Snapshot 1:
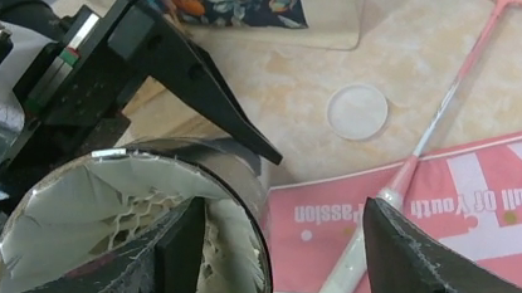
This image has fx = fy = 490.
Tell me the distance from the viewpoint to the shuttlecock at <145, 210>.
126 millimeters
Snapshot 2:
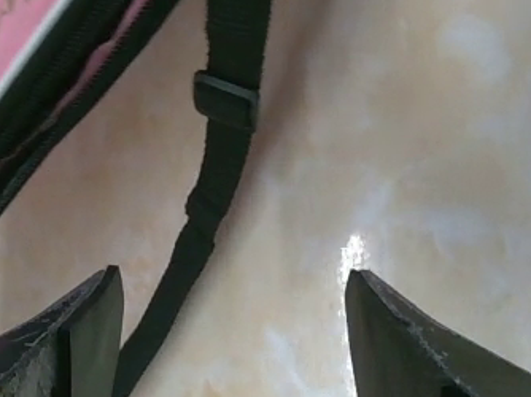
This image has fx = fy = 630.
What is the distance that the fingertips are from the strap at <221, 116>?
79 millimeters
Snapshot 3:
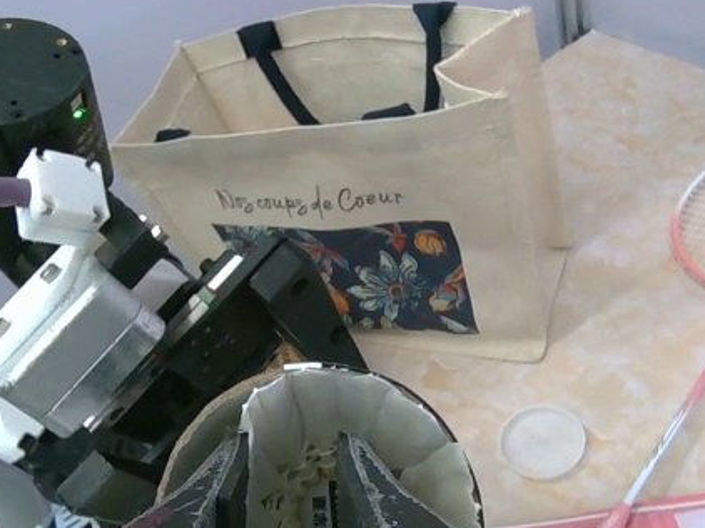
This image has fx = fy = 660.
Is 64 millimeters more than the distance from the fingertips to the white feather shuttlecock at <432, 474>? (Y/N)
Y
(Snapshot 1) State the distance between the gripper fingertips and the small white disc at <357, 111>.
392 millimeters
